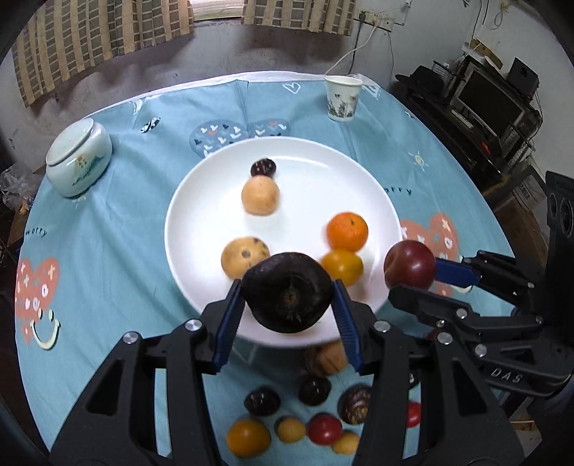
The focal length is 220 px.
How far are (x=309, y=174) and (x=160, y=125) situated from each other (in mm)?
284

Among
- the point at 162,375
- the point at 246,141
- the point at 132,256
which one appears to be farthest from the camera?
the point at 246,141

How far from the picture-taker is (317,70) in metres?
0.885

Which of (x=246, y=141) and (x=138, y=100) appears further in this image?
(x=138, y=100)

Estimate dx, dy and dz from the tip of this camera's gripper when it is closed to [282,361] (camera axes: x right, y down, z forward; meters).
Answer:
(-0.004, 0.089, 0.046)

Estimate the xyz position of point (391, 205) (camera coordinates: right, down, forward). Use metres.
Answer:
(0.126, -0.027, 0.244)

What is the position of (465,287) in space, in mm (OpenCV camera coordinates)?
(132, 45, 119)

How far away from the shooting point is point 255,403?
13.8 cm

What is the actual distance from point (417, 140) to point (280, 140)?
302mm

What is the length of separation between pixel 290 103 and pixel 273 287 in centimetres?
39.5

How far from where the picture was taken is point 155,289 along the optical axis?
0.611 feet

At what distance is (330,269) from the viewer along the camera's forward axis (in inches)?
7.52

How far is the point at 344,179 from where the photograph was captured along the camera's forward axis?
281 mm

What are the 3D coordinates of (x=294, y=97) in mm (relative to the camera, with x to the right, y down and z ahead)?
(16, -272, 405)

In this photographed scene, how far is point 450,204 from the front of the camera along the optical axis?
300 millimetres

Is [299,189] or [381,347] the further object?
[299,189]

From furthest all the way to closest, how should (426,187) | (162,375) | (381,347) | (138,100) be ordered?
1. (138,100)
2. (426,187)
3. (162,375)
4. (381,347)

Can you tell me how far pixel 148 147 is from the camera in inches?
11.46

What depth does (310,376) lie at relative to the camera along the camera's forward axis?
0.160 m

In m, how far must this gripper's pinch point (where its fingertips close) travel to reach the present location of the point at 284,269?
0.025

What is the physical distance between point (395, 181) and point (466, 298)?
0.212 metres

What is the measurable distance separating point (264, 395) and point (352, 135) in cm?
39.4

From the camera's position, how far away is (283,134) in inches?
13.31

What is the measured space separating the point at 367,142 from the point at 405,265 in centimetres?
30.3

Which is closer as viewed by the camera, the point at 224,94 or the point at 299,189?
the point at 299,189

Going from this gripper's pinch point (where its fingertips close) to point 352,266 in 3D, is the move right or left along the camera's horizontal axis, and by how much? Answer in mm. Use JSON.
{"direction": "right", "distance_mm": 59}

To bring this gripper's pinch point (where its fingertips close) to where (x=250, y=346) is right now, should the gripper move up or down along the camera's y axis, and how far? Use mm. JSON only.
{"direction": "down", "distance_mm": 75}
